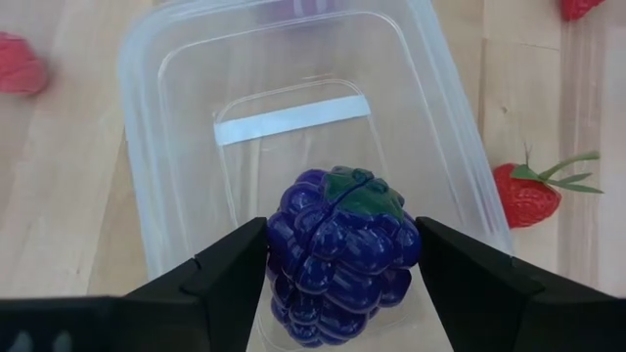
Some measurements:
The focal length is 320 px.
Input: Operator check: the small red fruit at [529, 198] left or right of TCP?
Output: Pretty sure it's right.
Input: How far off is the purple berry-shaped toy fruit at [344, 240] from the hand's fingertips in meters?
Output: Around 0.027 metres to the purple berry-shaped toy fruit at [344, 240].
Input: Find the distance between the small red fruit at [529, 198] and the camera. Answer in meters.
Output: The camera is 0.140 metres from the small red fruit at [529, 198].
